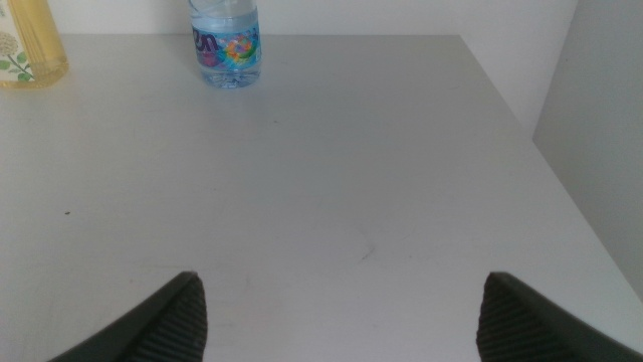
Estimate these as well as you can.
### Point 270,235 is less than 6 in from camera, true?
no

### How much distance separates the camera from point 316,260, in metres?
Depth: 0.291 m.

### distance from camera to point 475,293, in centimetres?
Maybe 27.4 cm.

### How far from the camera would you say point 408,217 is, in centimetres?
32.7 cm, roughly.

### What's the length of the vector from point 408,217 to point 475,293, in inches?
They're about 2.9 in apart.

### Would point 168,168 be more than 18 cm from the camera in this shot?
yes

